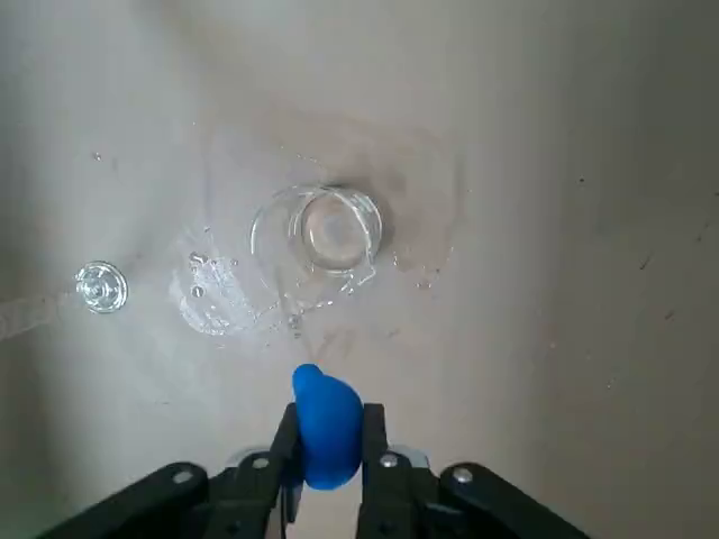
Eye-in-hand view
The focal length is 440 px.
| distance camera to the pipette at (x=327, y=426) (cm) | 13 |
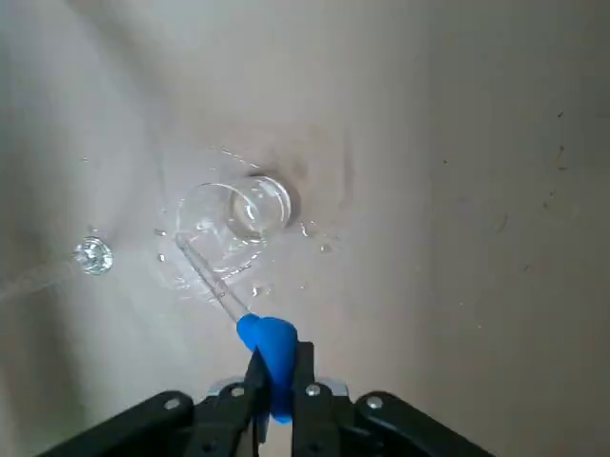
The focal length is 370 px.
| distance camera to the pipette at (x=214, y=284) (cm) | 52 |
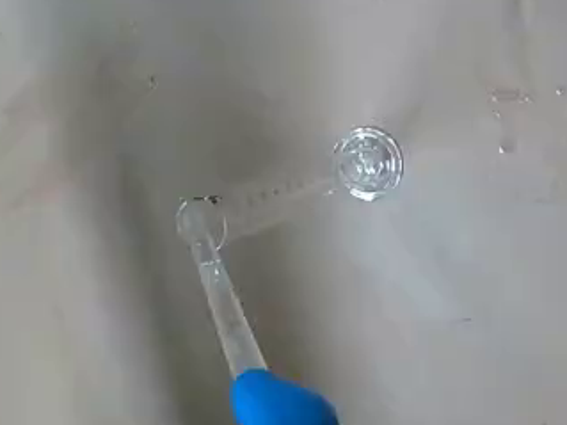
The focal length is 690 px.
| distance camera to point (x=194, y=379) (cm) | 70 |
